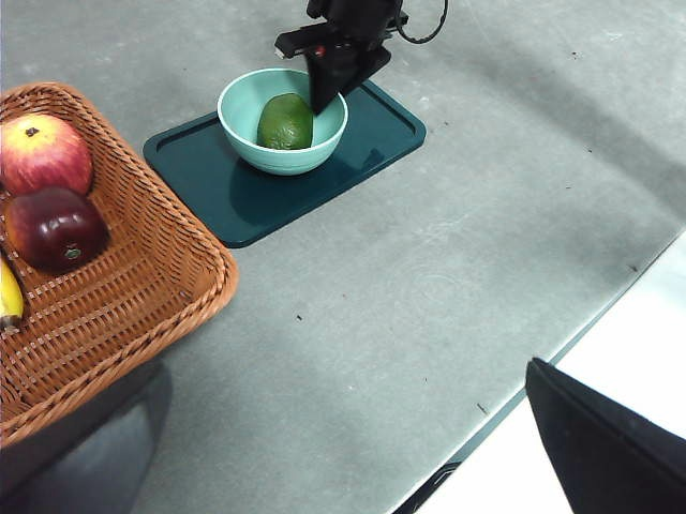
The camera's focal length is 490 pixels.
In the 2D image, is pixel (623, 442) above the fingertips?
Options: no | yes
no
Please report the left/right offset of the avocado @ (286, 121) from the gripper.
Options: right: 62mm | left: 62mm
left: 62mm
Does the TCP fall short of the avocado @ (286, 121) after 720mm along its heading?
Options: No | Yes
No
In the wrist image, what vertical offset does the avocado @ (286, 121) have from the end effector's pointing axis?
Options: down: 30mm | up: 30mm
up: 30mm
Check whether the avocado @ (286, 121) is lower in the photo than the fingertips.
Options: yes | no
no
